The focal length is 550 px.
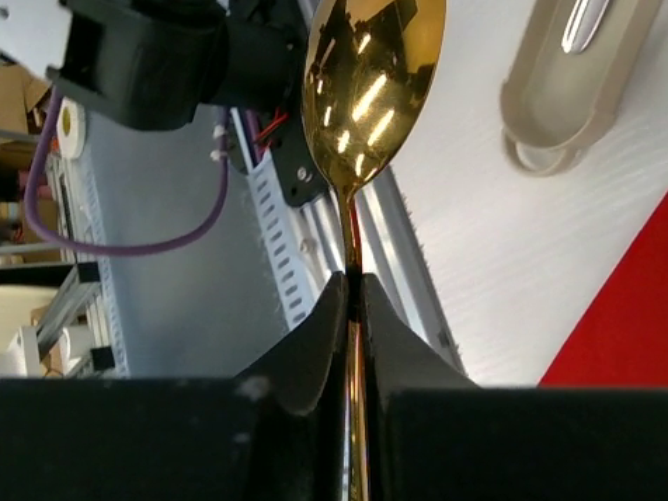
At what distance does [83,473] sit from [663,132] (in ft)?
0.800

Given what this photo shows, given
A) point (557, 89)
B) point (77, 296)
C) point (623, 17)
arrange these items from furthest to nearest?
point (77, 296), point (557, 89), point (623, 17)

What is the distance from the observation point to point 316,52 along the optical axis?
5.16 inches

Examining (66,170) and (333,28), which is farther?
(66,170)

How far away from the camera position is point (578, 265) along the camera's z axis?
247 millimetres

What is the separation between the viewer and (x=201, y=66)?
0.324 m

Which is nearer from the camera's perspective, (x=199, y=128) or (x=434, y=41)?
(x=434, y=41)

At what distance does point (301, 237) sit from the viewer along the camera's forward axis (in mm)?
400

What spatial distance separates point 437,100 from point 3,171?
4063 millimetres

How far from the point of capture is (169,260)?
22.93 inches

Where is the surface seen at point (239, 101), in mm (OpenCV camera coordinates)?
(-65, -103, 379)

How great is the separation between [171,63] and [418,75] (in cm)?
22.7

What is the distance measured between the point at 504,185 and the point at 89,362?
603 mm

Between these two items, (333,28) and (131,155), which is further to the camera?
(131,155)

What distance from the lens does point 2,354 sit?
90.1cm

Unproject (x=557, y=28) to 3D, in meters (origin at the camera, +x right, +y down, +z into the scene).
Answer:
(0.104, -0.103, 0.244)

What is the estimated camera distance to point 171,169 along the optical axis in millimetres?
568

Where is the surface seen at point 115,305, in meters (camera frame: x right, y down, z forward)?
(-0.272, 0.067, 0.705)

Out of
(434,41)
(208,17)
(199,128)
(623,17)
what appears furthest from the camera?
(199,128)

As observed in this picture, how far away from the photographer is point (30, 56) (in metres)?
0.309

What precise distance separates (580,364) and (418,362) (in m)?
0.193

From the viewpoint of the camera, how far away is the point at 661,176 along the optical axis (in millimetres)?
217

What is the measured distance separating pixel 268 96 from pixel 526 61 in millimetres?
191
